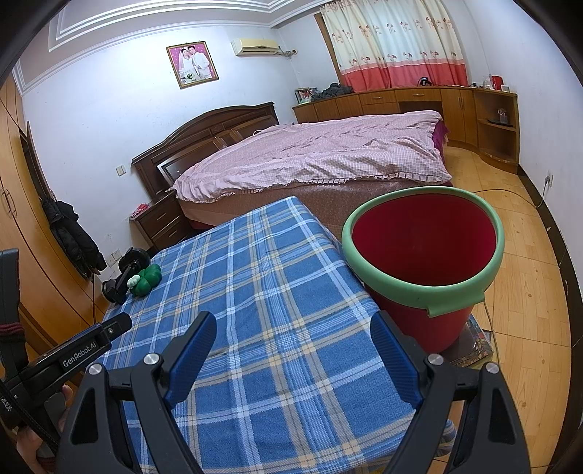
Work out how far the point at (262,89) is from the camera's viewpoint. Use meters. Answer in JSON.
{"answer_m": 2.583}
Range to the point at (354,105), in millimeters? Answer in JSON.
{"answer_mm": 2528}
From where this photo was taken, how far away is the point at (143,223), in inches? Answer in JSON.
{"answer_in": 61.4}
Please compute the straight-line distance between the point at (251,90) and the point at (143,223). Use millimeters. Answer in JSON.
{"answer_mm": 2283}
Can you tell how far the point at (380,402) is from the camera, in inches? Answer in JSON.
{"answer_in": 5.8}
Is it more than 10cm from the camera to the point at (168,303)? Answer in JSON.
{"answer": true}
